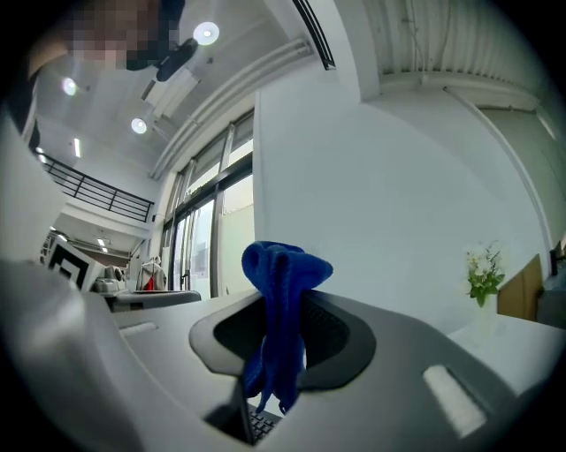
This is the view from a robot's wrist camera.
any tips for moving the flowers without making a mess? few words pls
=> Hold the vase, keep it upright
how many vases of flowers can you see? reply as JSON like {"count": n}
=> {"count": 1}
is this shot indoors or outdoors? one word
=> Indoors
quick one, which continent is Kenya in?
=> Kenya is in Africa.
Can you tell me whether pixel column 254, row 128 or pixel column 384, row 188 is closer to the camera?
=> pixel column 384, row 188
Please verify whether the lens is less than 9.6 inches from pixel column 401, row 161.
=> No
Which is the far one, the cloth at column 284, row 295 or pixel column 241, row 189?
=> I'd go with pixel column 241, row 189.
